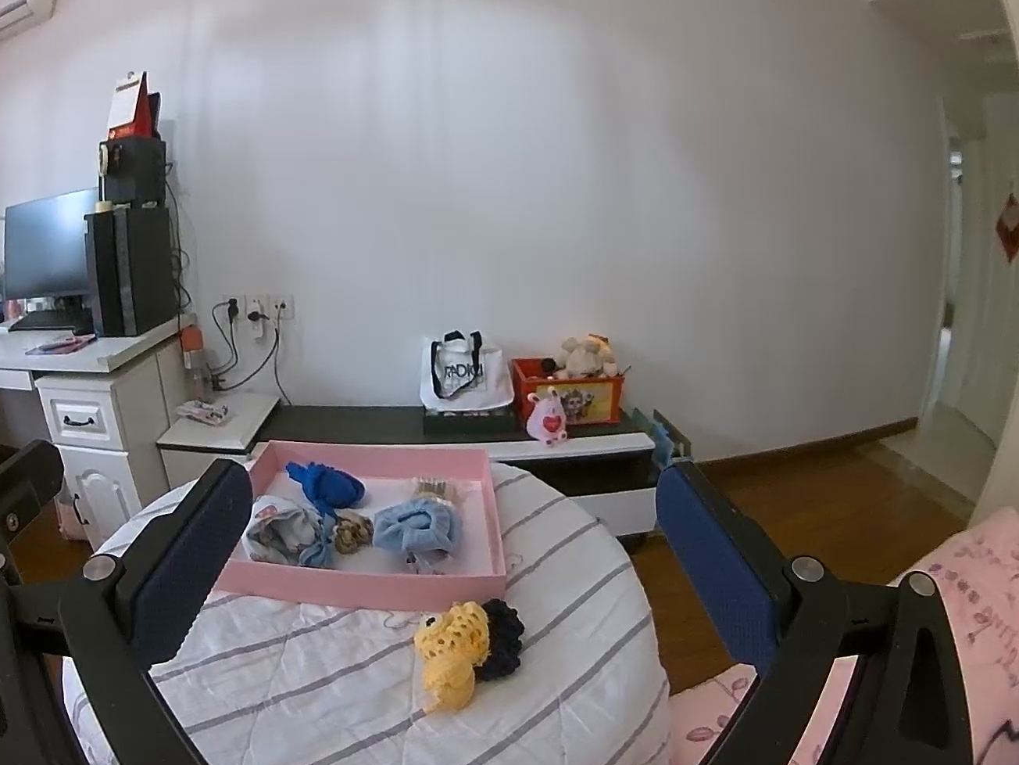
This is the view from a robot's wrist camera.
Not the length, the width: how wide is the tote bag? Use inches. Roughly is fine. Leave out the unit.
12
